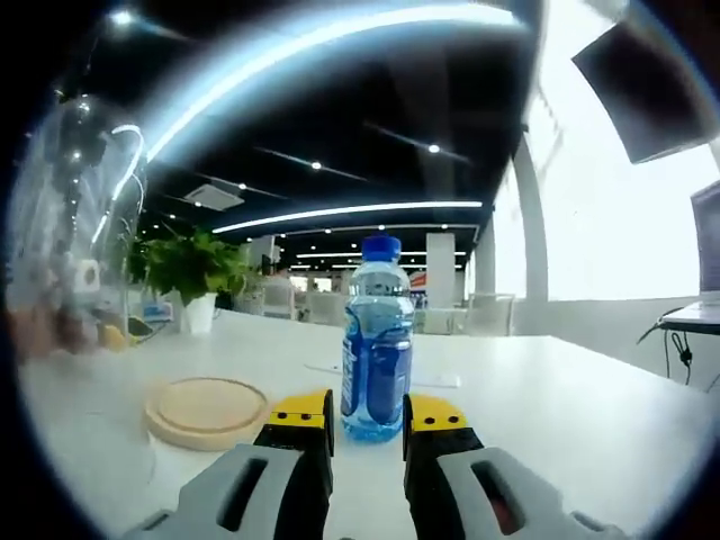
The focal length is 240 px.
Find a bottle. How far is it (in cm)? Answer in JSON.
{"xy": [374, 338], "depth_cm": 20.5}
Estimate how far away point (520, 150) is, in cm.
213.6
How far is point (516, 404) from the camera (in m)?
0.254
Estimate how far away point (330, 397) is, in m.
0.097
